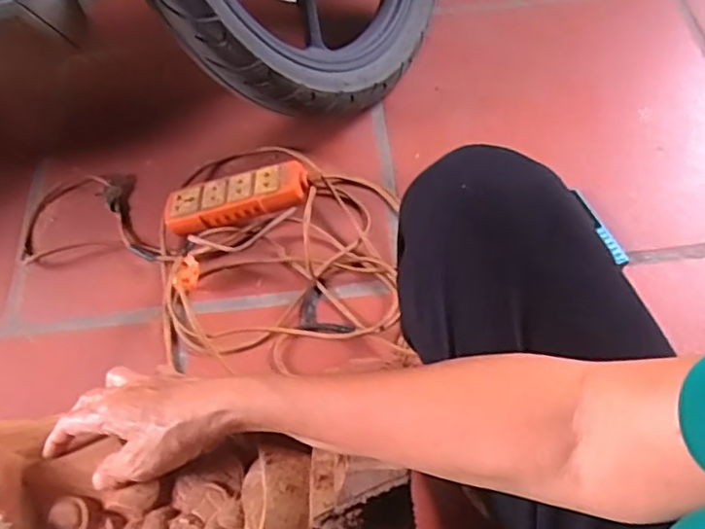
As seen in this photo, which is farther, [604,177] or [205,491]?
[604,177]

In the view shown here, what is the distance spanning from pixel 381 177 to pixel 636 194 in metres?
0.35

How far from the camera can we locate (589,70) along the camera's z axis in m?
0.96

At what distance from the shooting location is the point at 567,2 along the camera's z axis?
3.484 feet

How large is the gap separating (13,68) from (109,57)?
0.469ft

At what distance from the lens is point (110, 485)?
17.38 inches

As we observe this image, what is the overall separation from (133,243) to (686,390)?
72.6cm

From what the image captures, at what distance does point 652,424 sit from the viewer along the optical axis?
292mm

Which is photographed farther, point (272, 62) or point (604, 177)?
point (604, 177)

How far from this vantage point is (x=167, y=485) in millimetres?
448

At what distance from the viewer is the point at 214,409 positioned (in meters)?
0.40

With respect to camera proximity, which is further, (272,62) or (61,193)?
(61,193)

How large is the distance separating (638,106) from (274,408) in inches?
30.42

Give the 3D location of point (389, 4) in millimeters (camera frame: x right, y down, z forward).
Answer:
(56, -391, 947)

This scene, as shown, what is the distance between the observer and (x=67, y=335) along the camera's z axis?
2.637ft

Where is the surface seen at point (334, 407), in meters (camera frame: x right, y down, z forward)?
(-0.011, 0.088, 0.385)

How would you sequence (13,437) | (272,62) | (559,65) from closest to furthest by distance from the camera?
(13,437)
(272,62)
(559,65)

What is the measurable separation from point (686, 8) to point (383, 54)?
545 millimetres

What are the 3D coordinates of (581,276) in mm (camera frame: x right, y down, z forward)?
(141, 7, 386)

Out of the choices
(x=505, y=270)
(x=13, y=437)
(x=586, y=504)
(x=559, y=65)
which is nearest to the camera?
(x=586, y=504)

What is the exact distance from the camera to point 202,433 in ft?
1.31

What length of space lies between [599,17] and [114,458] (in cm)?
98.6

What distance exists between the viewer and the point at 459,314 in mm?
388
